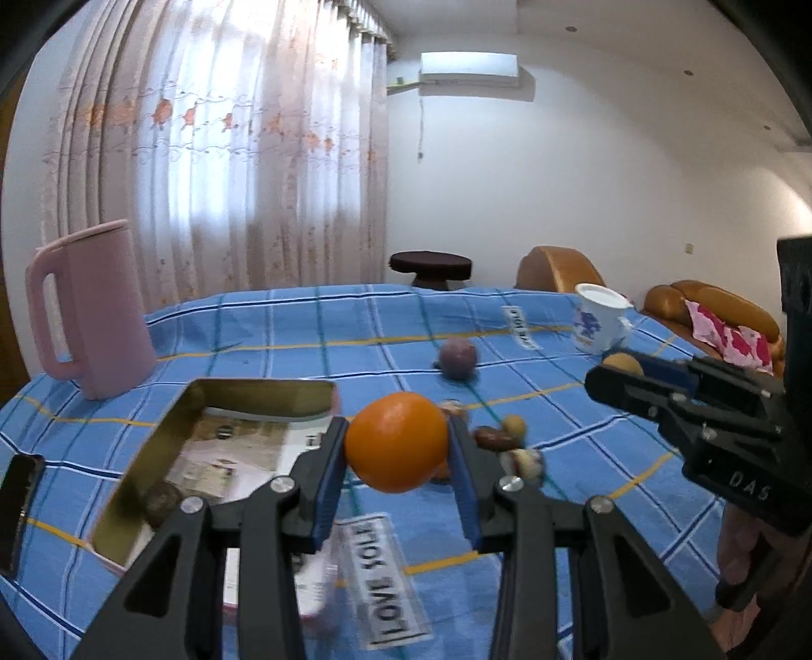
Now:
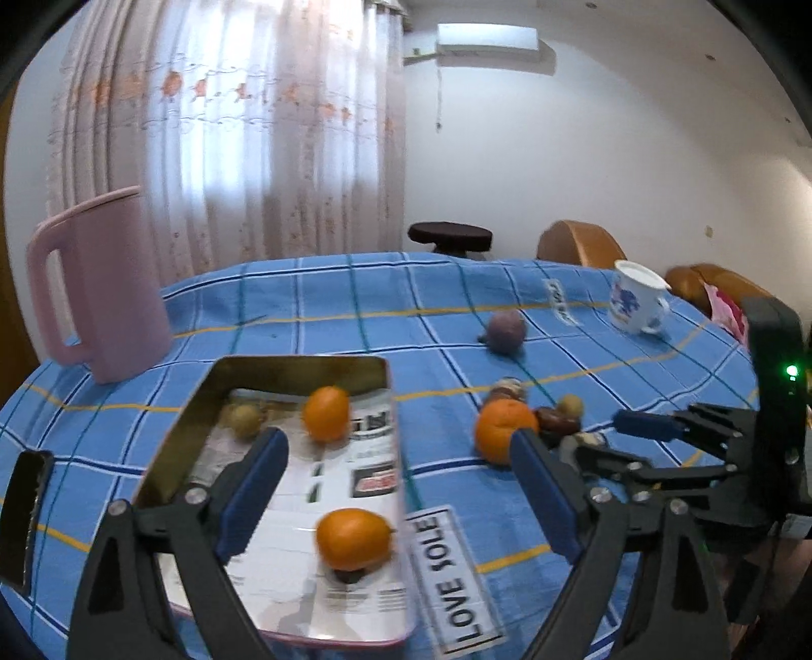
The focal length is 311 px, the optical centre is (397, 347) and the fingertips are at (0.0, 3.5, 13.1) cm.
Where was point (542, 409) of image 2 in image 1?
[482, 429]
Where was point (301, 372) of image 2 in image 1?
[264, 394]
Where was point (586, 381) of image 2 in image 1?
[536, 401]
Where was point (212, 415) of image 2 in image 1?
[186, 430]
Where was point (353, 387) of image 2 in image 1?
[308, 408]
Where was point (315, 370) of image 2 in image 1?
[276, 393]
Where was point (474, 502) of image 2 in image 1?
[409, 511]
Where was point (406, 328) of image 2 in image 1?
[365, 355]
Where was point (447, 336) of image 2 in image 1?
[404, 362]
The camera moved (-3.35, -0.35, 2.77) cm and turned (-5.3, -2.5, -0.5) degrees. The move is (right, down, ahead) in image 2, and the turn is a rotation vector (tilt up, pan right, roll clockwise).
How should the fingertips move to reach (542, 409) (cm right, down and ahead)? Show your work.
Match in image 1: (482, 429)
Lens distortion: too large to triangulate
Estimated depth: about 22.0 cm
Right of the camera: about 11.4 cm
Down from the camera: about 4.9 cm
Offset = (right, down, depth) - fingertips = (11.4, 4.9, 22.0) - (0.0, 3.5, 13.1) = (11.4, 1.4, 8.9) cm
Is that point where the fingertips would close? no
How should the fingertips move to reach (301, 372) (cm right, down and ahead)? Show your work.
Match in image 1: (264, 394)
Lens distortion: too large to triangulate
Estimated depth: about 24.5 cm
Right of the camera: about -7.8 cm
Down from the camera: about 2.0 cm
Offset = (right, down, depth) - fingertips = (-7.8, 2.0, 24.5) - (0.0, 3.5, 13.1) = (-7.8, -1.5, 11.4) cm
Is that point where the fingertips would close? no
